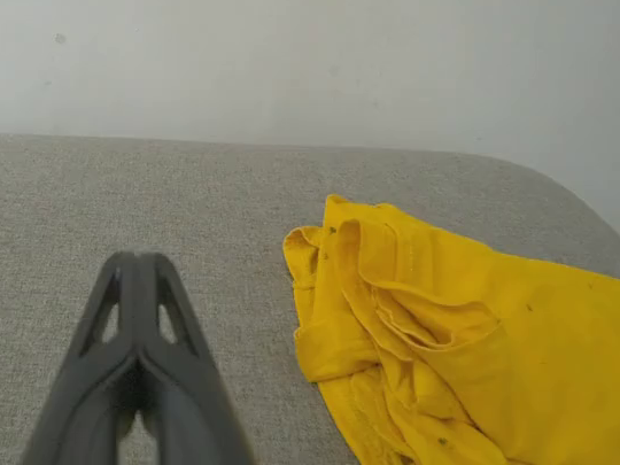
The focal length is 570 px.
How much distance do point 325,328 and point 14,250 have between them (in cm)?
17.4

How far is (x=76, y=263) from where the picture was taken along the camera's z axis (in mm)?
297

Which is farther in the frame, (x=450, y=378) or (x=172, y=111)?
(x=172, y=111)

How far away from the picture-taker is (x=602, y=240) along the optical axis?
464 mm

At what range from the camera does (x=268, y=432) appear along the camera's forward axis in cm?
24.9

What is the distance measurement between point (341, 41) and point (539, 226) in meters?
0.243

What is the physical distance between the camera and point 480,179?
496 millimetres

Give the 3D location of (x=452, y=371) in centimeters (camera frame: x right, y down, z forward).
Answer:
(5.3, 5.4, 24.9)

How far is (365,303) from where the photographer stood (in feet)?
0.951

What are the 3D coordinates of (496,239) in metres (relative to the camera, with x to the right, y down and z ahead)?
(0.116, 0.003, 0.419)

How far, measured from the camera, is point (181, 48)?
53.2 centimetres

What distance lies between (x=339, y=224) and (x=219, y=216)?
84 mm

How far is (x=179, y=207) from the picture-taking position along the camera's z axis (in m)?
0.366

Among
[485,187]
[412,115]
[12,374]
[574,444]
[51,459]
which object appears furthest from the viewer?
[412,115]

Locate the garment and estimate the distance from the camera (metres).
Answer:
[533,381], 0.277 metres

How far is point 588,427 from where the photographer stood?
10.88 inches

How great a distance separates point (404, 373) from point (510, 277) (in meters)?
0.086
